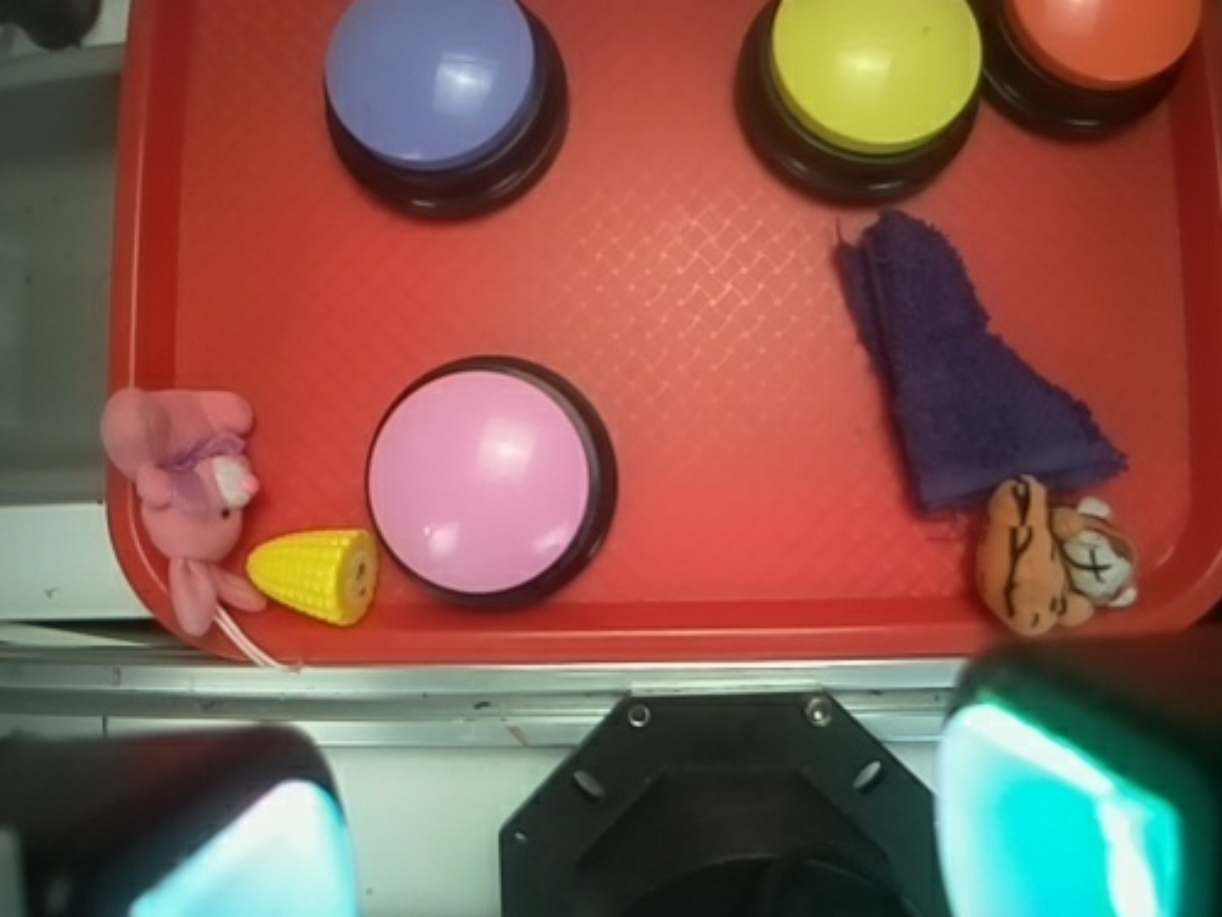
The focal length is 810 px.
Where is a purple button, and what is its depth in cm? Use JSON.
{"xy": [433, 45], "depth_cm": 25.5}
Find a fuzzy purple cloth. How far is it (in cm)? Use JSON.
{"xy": [981, 421], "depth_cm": 27.2}
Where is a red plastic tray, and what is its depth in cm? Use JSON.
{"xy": [661, 270], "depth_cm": 28.7}
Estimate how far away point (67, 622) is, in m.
0.289
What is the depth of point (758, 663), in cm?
27.4
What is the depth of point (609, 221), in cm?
28.8
